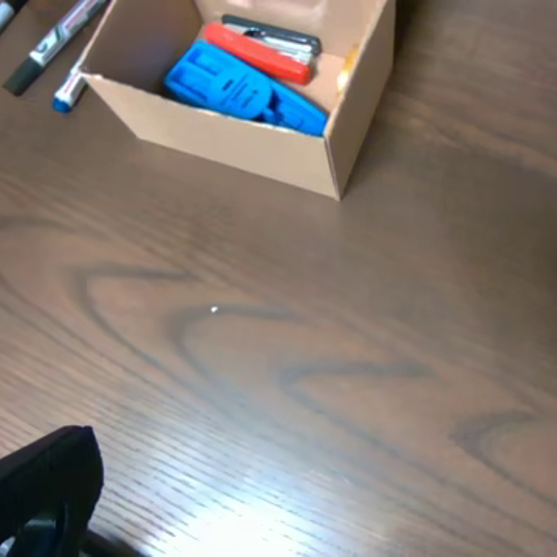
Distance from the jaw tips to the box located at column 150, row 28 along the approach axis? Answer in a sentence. In the pointing direction, the distance still to close between the jaws and the box located at column 150, row 28 is 15.0 inches.
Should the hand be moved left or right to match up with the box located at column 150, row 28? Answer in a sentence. The lateral correction needed for the box located at column 150, row 28 is to the left.
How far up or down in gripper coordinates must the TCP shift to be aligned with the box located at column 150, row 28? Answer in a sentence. The gripper's vertical error to the box located at column 150, row 28, expressed in its own frame, is 3.4 inches up.
